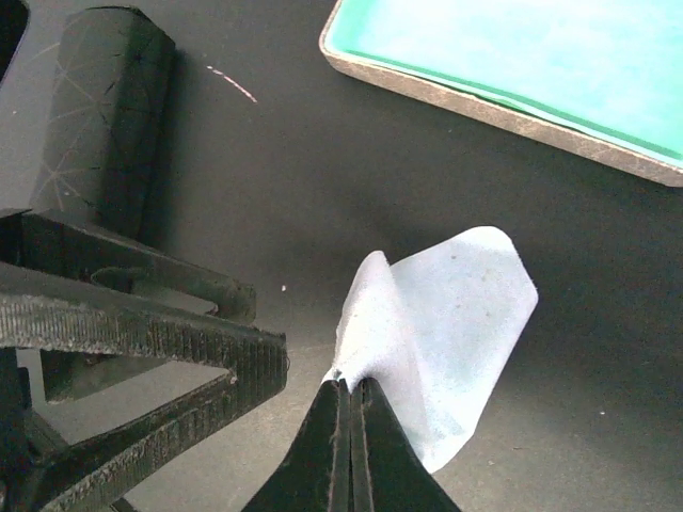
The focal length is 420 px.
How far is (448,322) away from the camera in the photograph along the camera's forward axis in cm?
16.7

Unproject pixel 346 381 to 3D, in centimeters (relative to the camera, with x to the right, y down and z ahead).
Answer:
(0.2, 2.8, 9.4)

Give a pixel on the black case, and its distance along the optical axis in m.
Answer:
[101,117], 0.209 m

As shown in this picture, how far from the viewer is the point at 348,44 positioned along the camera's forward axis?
197 millimetres

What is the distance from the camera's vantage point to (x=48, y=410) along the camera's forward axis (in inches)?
9.44

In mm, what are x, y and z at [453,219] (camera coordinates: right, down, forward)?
(49, -16, 177)

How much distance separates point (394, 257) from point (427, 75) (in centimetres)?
7.7

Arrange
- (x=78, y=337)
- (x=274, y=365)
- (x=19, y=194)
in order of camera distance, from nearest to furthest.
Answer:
1. (x=78, y=337)
2. (x=274, y=365)
3. (x=19, y=194)

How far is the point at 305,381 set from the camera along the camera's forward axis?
19.0cm

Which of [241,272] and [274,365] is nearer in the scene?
[274,365]

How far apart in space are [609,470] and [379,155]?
15.2cm

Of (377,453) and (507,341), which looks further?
(507,341)

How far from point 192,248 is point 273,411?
0.09 metres

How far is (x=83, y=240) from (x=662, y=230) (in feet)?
0.67

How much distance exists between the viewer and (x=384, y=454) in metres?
0.06

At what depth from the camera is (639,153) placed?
14.2 centimetres

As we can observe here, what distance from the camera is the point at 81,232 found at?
0.442ft

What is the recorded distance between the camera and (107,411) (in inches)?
8.90
